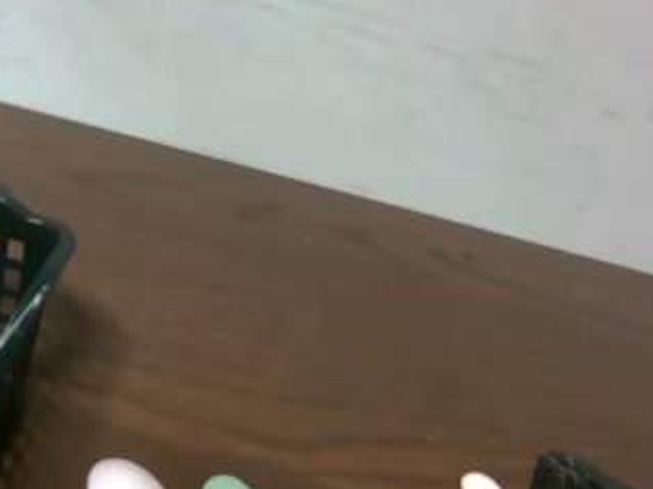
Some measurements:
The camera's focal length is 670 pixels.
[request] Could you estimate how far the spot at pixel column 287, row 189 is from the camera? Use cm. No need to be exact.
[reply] 60 cm
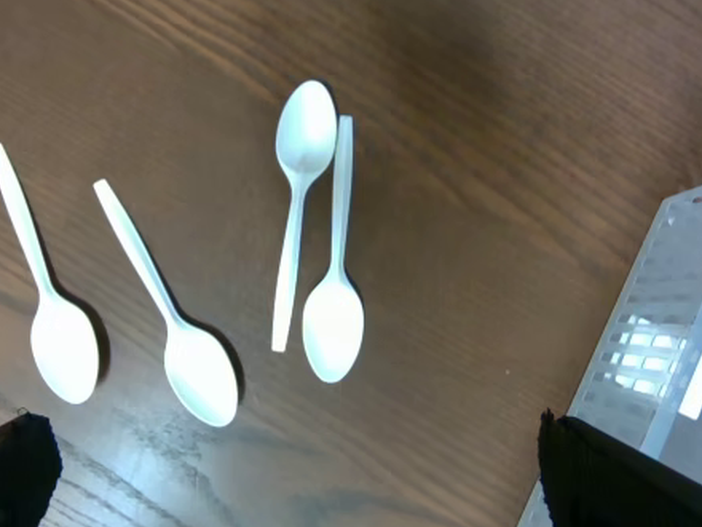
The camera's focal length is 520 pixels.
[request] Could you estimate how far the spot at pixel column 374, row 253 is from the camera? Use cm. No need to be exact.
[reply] 34 cm
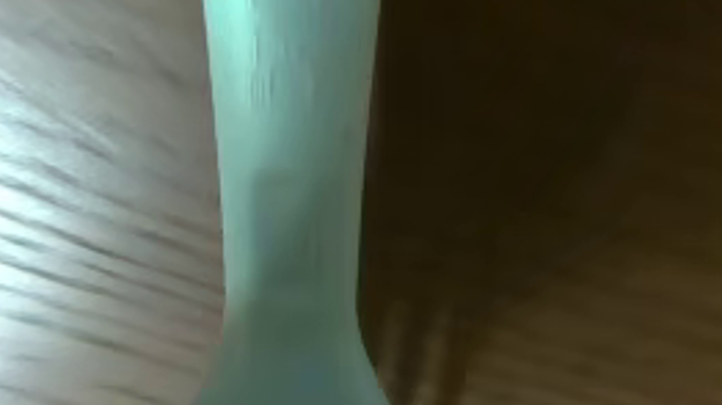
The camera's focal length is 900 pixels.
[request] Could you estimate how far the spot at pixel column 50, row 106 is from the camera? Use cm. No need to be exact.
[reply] 10 cm
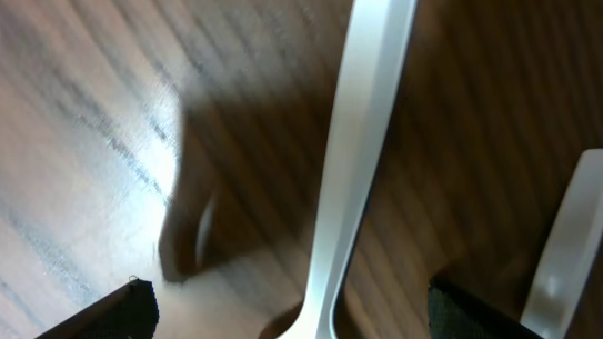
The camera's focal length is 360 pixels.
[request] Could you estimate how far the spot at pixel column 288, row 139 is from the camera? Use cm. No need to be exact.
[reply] 8 cm
